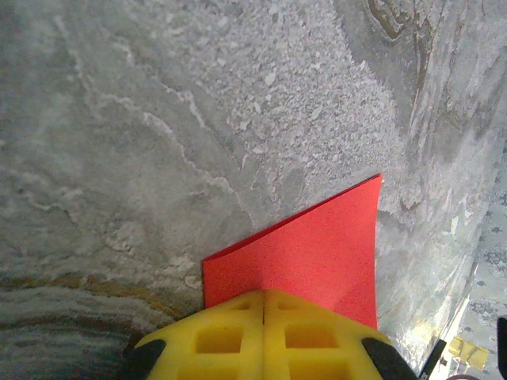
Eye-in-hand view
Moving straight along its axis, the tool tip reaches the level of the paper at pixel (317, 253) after 2.4 cm.
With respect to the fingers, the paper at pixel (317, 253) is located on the right.
